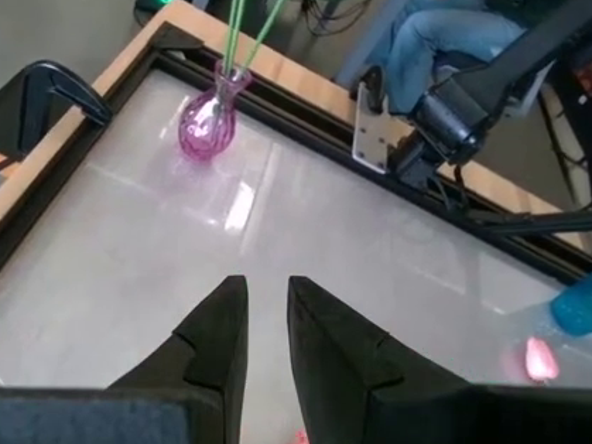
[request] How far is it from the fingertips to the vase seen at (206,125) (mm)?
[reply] Around 384 mm.
